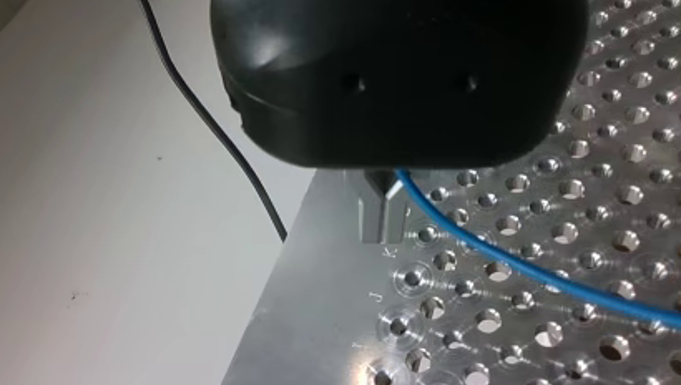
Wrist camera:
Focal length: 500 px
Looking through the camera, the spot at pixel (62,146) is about 141 cm away.
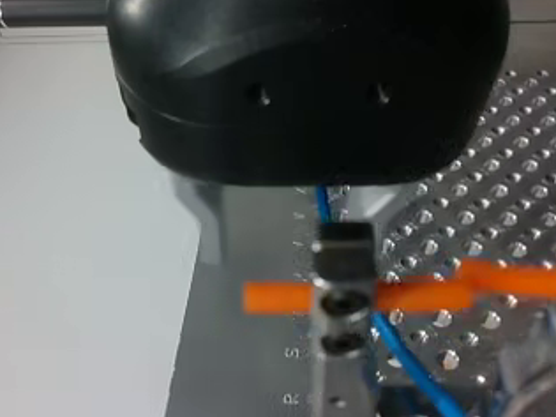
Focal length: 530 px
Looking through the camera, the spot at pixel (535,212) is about 28 cm away.
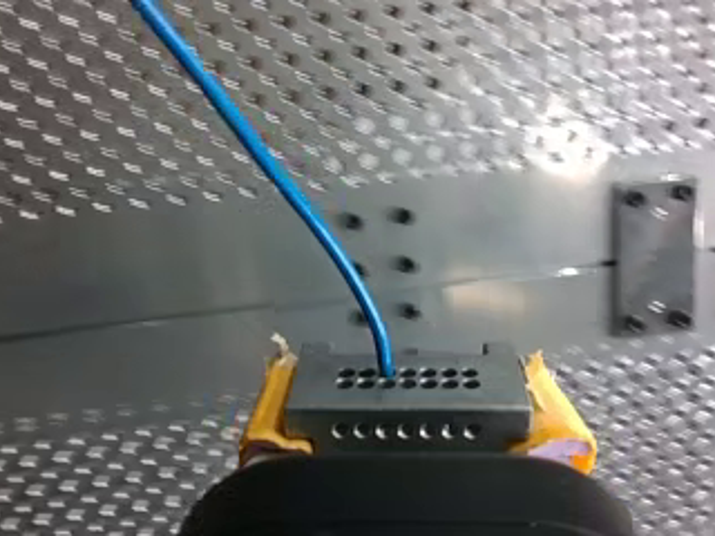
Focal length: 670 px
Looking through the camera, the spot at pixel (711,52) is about 39 cm away.
